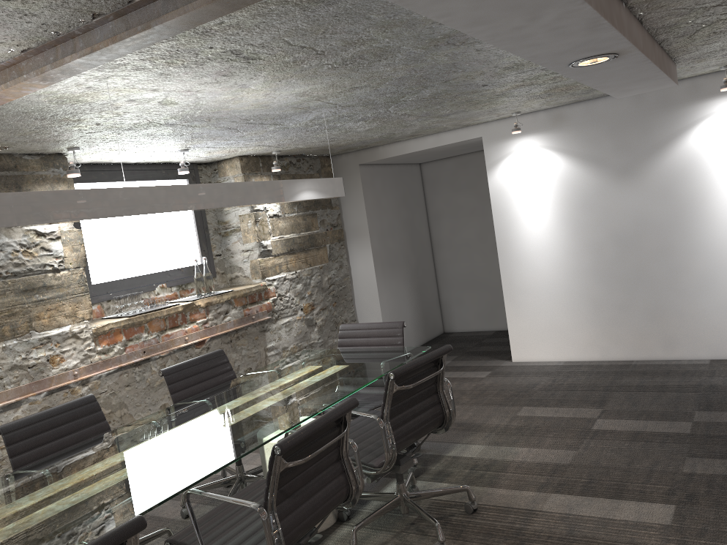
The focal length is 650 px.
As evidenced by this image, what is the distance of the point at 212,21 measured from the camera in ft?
6.55

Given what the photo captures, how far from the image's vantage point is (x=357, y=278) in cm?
659

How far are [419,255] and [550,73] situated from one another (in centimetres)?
372

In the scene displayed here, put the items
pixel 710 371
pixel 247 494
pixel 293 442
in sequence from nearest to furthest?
1. pixel 293 442
2. pixel 247 494
3. pixel 710 371

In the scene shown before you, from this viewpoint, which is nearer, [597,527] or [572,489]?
[597,527]

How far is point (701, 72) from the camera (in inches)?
183

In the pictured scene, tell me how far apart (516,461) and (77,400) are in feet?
7.69

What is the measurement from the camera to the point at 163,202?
267 cm

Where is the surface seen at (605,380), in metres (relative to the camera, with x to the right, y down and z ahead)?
(1.83, 0.81, 4.91)

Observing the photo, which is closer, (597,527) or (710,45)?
(597,527)

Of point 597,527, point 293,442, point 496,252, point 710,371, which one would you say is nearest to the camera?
point 293,442

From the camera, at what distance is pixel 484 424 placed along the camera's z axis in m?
4.34

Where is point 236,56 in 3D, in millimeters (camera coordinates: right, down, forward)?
(-476, -807, 2427)

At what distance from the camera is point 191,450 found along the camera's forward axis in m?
2.47

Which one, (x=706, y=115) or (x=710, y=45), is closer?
(x=710, y=45)

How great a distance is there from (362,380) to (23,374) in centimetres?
198

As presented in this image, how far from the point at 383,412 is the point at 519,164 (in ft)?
11.3

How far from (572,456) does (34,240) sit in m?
3.31

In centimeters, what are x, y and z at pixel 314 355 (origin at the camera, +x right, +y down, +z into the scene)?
(-30, 50, 392)

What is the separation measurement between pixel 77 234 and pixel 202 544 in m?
2.49

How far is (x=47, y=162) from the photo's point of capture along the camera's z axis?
12.8 feet

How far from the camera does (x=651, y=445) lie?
3.59m

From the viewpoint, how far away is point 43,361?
3757 millimetres
